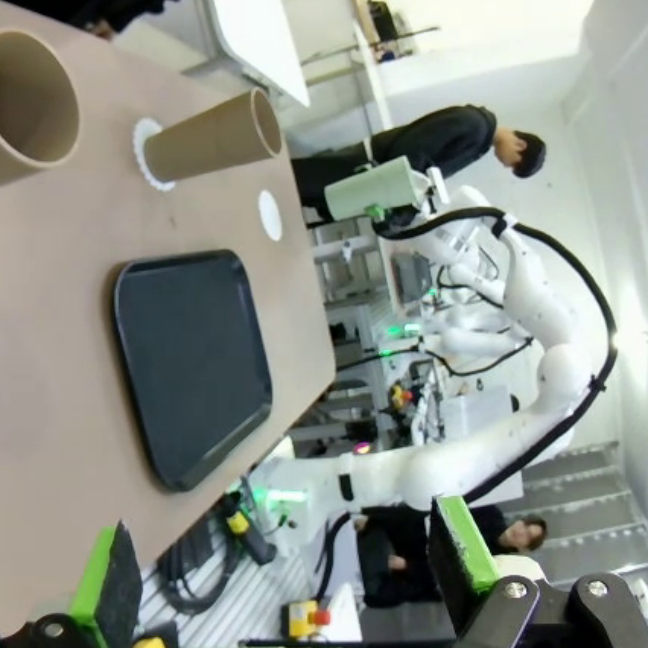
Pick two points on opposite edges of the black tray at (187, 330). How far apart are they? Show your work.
Real size ~ 26.1 cm
Opposite edges: (171, 258), (218, 464)
Size in pixels = sqrt((218 - 171)**2 + (464 - 258)**2) = 211 px
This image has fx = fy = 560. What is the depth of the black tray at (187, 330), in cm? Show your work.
Distance from the camera = focal length * real size / size in pixels = 560 * 26.1 / 211 = 69.3 cm
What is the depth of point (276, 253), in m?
1.02
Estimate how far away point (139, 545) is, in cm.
52.0
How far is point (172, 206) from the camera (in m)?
0.70
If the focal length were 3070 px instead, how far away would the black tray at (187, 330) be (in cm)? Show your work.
Distance from the camera = focal length * real size / size in pixels = 3070 * 26.1 / 211 = 379.7 cm
